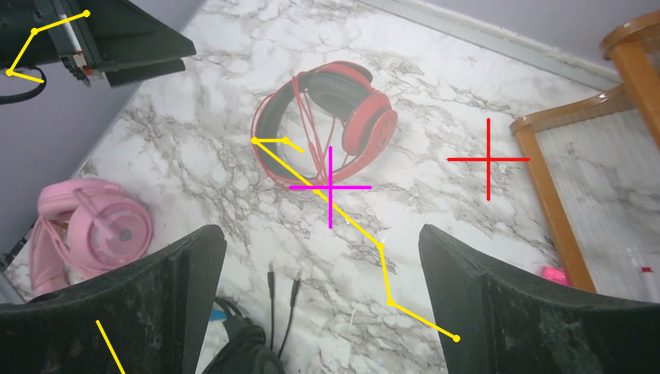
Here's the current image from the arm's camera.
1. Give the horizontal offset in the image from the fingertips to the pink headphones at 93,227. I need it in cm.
30.2 centimetres left
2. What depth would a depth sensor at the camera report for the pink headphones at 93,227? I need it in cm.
43.2 centimetres
